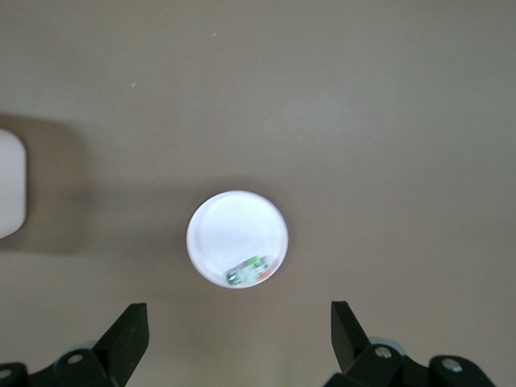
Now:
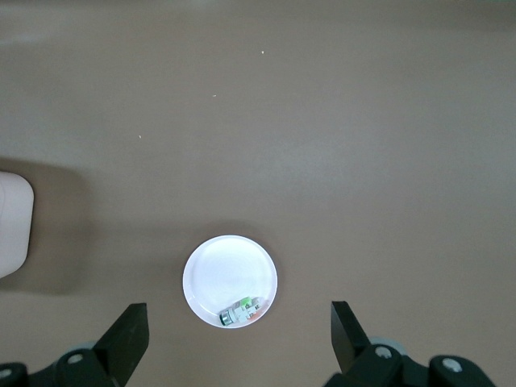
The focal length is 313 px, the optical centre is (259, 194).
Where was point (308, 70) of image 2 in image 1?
[321, 1]
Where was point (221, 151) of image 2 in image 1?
[224, 100]
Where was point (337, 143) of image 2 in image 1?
[354, 88]
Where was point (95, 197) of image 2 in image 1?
[90, 153]
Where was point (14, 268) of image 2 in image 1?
[12, 229]
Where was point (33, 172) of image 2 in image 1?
[22, 127]
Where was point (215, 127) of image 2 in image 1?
[216, 72]
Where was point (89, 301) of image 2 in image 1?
[93, 262]
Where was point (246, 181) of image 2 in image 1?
[252, 133]
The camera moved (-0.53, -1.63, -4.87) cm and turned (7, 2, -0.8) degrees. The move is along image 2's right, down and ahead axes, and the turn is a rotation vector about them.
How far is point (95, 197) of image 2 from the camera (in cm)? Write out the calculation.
Same point in image 1: (90, 153)
Lens distortion: small
With the camera's turn undone = (90, 153) rotated by (-7, -2, 0.8) degrees = (78, 189)
Shift in x = 78 - 95 = -17 px
Pixels from centre = 78 - 259 = -181 px
Depth = (focal length * move right - pixels from centre * move ahead) / shift = (313 * (-0.53) - (-181) * (-4.87)) / (-17) = (-165.89 - 881.47) / (-17) = -1047.36 / (-17) = 61.6 cm
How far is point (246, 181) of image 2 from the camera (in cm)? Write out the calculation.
Same point in image 1: (252, 133)
Lens distortion: small
With the camera's turn undone = (252, 133) rotated by (-7, -2, 0.8) degrees = (242, 172)
Shift in y = 172 - 181 = -9 px, too small to triangulate
Depth by eye ~ 62.4 cm
